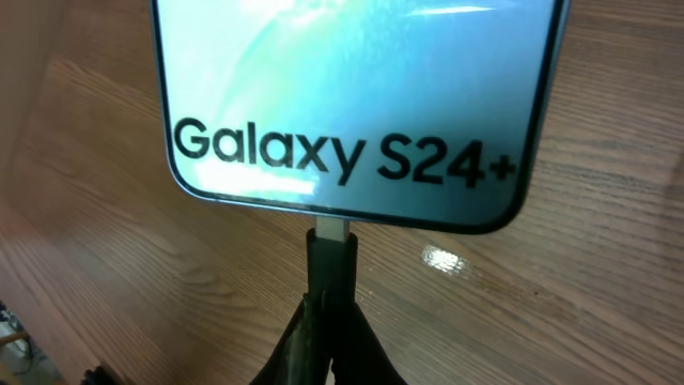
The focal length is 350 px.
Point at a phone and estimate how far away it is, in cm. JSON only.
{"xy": [353, 107], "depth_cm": 6.4}
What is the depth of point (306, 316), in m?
0.081
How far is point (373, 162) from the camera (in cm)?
6.6
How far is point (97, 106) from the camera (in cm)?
54.7
